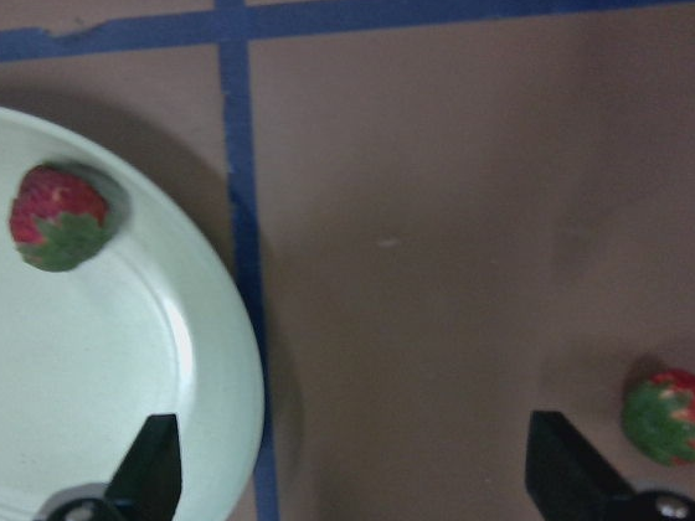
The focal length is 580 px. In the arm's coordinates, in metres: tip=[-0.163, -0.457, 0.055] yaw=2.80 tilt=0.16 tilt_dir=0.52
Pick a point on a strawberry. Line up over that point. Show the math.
Strawberry: pixel (58, 212)
Where the gripper would land: (361, 346)
Offset right in the image ≈ -0.090 m
Offset up in the image ≈ 0.055 m
Image right, in the arm's axes = (cos(yaw), sin(yaw)) = (cos(2.80), sin(2.80)) = (-0.942, 0.335)
Image up, in the arm's axes = (-sin(yaw), cos(yaw)) = (-0.335, -0.942)
Move = offset right × image right + offset up × image up = -0.090 × (-0.942, 0.335) + 0.055 × (-0.335, -0.942) = (0.066, -0.082) m
New position = tip + move = (-0.163, -0.457) + (0.066, -0.082) = (-0.097, -0.539) m
Length of the move = √(0.066² + (-0.082)²) = 0.105 m
Lined up already (within 0.02 m)? 0.105 ≥ 0.02, so no
